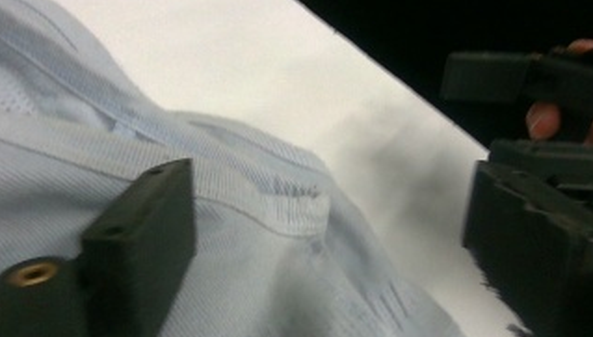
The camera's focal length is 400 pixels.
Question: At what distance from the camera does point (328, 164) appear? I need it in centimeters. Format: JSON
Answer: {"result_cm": 24.6}

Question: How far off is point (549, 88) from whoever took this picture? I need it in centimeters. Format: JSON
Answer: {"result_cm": 20.5}

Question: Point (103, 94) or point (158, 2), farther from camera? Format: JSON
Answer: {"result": "point (158, 2)"}

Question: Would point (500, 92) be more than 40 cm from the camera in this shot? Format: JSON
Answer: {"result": false}

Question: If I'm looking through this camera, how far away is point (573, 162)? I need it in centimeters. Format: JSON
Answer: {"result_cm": 13.0}

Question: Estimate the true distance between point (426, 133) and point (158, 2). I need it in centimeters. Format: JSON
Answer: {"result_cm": 21.5}

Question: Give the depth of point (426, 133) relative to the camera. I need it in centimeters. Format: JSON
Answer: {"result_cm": 31.2}

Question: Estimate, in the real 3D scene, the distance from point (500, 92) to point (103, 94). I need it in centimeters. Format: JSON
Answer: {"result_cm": 20.5}

